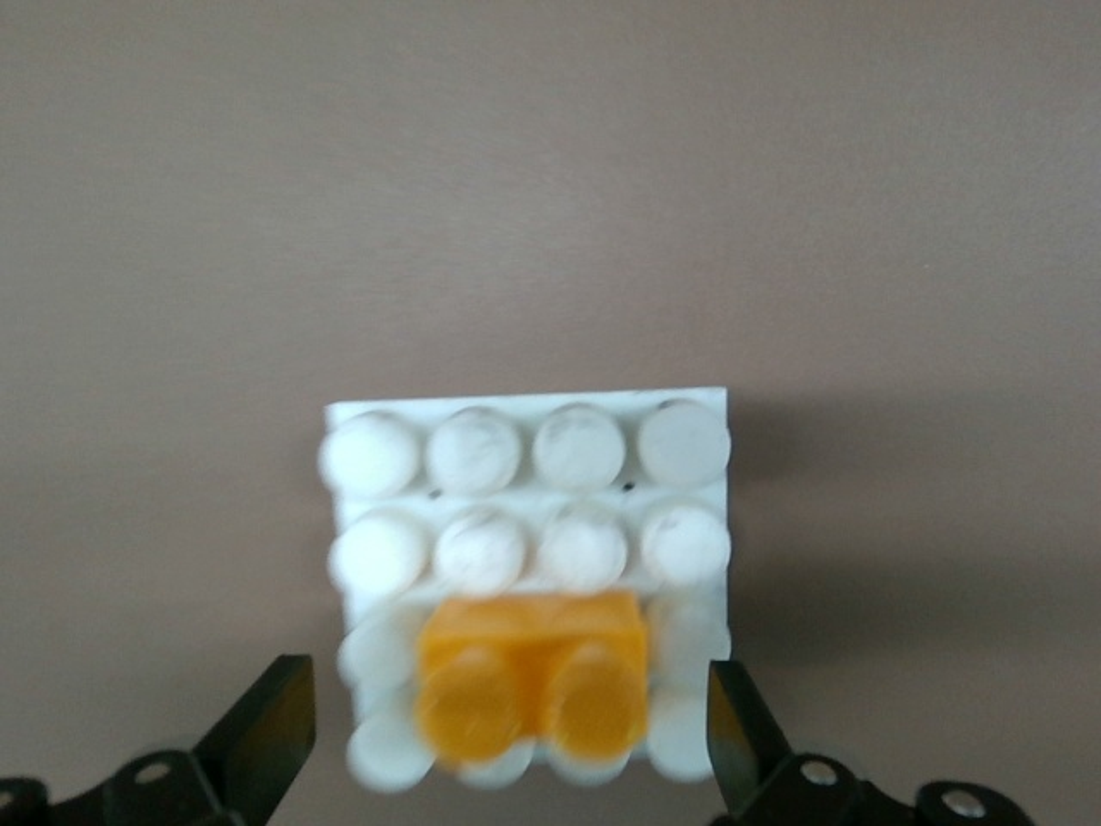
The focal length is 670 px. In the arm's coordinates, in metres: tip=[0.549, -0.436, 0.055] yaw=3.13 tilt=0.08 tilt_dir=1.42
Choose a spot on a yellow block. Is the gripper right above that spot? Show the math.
Yellow block: at (534, 671)
Where the gripper would land: (521, 618)
Gap right in the image ≈ 0.004 m
Gap up in the image ≈ -0.013 m
Image right, in the arm's axes = (cos(yaw), sin(yaw)) = (cos(3.13), sin(3.13)) = (-1.000, 0.012)
Image up, in the arm's axes = (-sin(yaw), cos(yaw)) = (-0.012, -1.000)
Move = gap right × image right + gap up × image up = 0.004 × (-1.000, 0.012) + (-0.013) × (-0.012, -1.000) = (-0.004, 0.013) m
Goal = tip + move = (0.549, -0.436) + (-0.004, 0.013) = (0.545, -0.423) m
Length of the move = √((-0.004)² + 0.013²) = 0.014 m
Lined up (within 0.02 m)? 0.014 < 0.02, so yes
